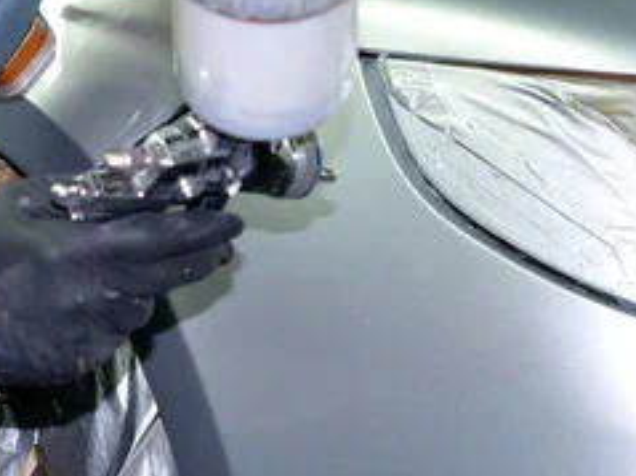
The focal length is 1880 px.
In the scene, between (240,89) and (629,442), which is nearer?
(240,89)

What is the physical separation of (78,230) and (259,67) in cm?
18

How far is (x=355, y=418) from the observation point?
1.43 metres

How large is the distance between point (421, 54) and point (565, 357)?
0.89 feet

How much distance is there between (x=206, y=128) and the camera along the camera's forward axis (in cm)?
122

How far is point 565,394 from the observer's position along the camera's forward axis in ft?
4.60

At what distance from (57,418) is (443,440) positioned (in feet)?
1.94

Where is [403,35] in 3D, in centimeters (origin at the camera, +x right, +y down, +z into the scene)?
(7, -16, 150)

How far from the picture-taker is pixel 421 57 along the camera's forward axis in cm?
150

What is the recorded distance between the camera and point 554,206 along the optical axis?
1.46 m

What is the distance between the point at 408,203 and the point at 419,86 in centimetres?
11

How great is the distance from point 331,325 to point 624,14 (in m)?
0.35

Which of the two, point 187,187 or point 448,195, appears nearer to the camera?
point 187,187

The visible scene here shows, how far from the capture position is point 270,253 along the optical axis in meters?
1.45

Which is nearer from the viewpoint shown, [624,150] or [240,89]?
[240,89]

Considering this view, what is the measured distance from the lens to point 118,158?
3.98 feet

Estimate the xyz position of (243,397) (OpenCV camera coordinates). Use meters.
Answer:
(-0.06, 0.12, 1.44)

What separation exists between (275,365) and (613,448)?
0.26m

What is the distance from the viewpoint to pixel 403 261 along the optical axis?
1.44 meters

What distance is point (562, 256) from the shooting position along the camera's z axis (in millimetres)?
1438

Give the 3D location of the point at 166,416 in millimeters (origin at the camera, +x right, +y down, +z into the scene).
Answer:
(-118, 139, 1469)
